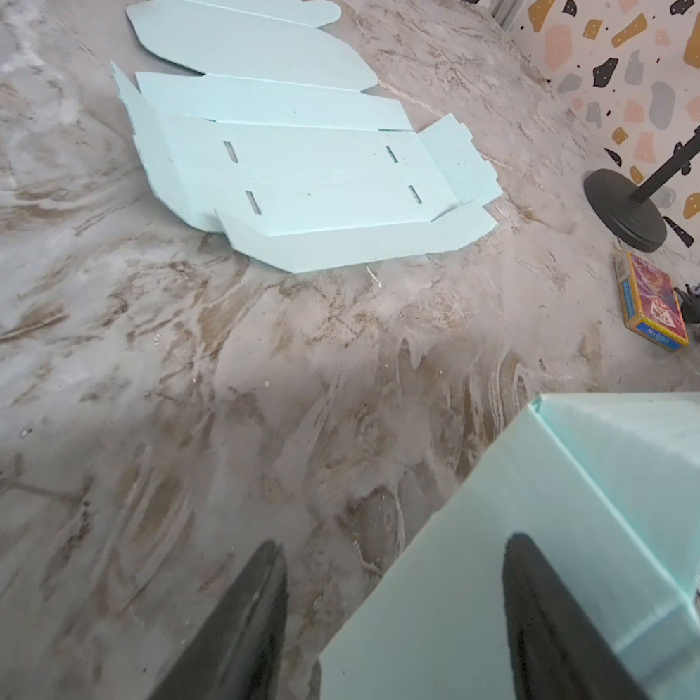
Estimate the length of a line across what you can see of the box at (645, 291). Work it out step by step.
True span ~ 9.4 cm
Endpoints: (634, 254), (661, 346)
Span in pixels = sqrt((661 - 634)**2 + (346 - 254)**2) = 96 px
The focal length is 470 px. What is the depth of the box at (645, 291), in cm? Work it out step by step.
Depth = focal length * true span / span in pixels = 470 * 9.4 / 96 = 46.0 cm
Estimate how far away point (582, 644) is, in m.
0.07
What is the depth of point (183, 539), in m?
0.20
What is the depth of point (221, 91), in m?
0.35
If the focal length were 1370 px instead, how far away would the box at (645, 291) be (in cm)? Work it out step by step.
Depth = focal length * true span / span in pixels = 1370 * 9.4 / 96 = 134.1 cm
